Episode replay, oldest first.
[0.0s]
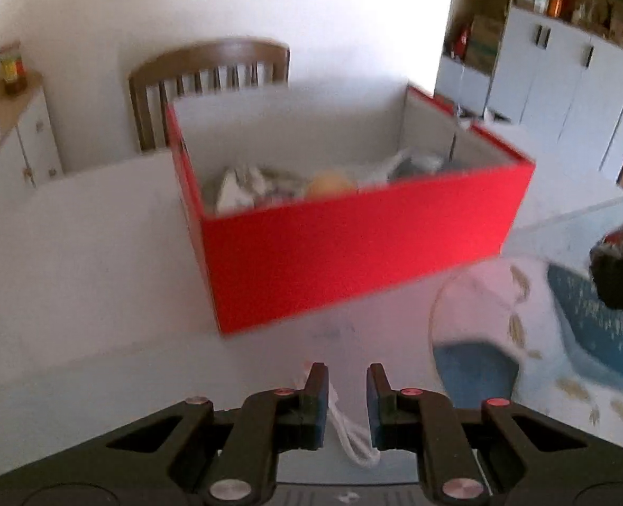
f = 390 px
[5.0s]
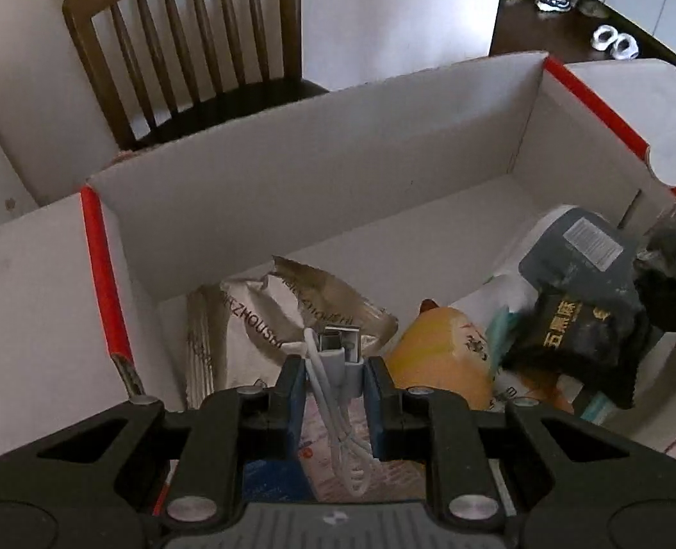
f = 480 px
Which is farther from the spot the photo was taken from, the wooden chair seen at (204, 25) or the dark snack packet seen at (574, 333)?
the wooden chair
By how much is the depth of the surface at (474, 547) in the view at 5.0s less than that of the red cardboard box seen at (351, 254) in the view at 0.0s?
8.7 inches
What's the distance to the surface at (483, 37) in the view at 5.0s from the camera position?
47.1 inches
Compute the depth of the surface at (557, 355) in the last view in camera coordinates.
8.3 inches
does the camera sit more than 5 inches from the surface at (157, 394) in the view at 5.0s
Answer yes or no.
yes
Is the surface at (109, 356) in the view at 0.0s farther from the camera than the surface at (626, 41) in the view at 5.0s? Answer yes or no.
no
